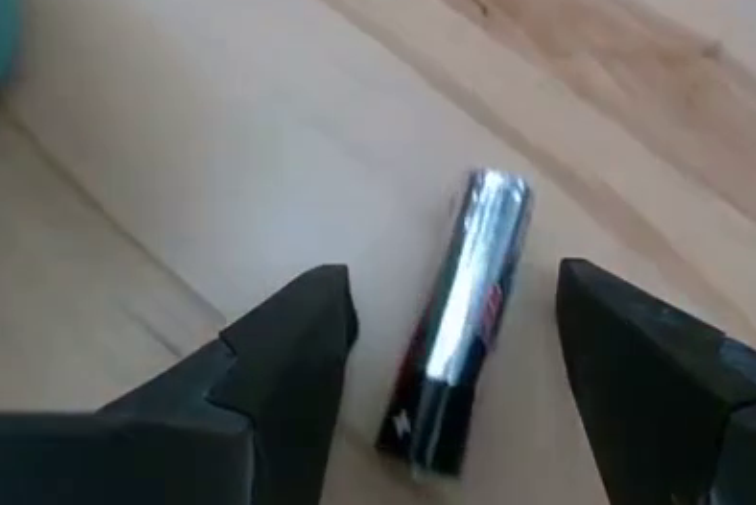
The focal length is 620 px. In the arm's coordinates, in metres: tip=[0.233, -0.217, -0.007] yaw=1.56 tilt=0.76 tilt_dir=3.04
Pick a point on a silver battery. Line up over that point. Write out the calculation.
Silver battery: at (459, 321)
Spot straight below the gripper: (449, 287)
Offset right in the image ≈ 0.000 m
Offset up in the image ≈ -0.007 m
Image right, in the arm's axes = (cos(yaw), sin(yaw)) = (cos(1.56), sin(1.56)) = (0.011, 1.000)
Image up, in the arm's axes = (-sin(yaw), cos(yaw)) = (-1.000, 0.011)
Move = offset right × image right + offset up × image up = 0.000 × (0.011, 1.000) + (-0.007) × (-1.000, 0.011) = (0.007, 0.000) m
New position = tip + move = (0.233, -0.217) + (0.007, 0.000) = (0.240, -0.217) m
Length of the move = √(0.007² + 0.000²) = 0.007 m
Lined up to begin with (within 0.02 m)? 0.007 < 0.02, so yes
